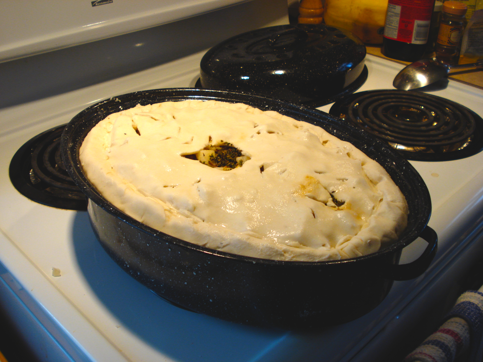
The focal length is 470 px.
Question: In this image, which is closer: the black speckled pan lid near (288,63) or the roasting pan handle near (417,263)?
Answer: That's the roasting pan handle.

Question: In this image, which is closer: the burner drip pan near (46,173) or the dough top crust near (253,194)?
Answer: That's the dough top crust.

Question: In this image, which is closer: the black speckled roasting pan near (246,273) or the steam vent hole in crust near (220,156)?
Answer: That's the black speckled roasting pan.

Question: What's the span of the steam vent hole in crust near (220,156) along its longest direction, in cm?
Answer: Somewhere around 8 cm.

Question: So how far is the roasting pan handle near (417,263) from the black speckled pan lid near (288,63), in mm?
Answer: Best guess: 457 mm.

